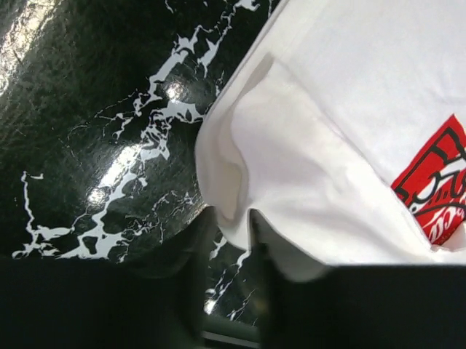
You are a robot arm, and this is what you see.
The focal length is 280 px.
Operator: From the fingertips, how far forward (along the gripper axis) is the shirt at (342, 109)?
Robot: 113 millimeters
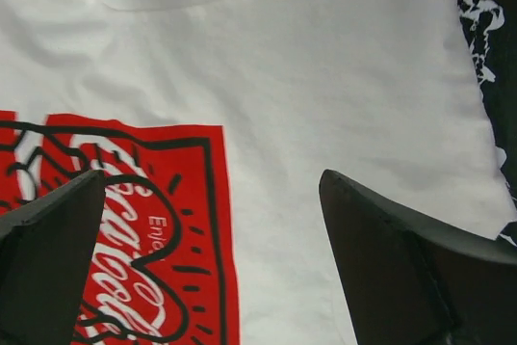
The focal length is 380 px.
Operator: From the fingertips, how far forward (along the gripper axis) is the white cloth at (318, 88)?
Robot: 96 millimeters
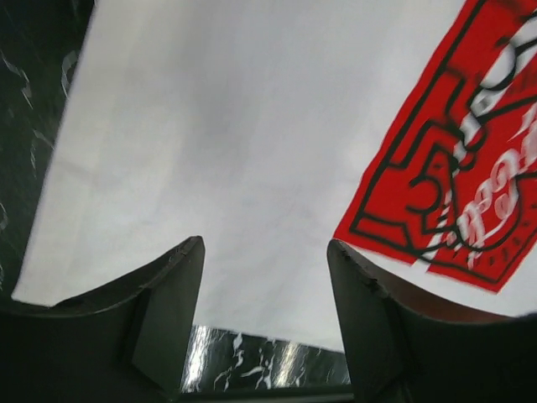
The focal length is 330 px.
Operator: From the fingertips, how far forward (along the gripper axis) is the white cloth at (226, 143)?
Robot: 105 millimeters
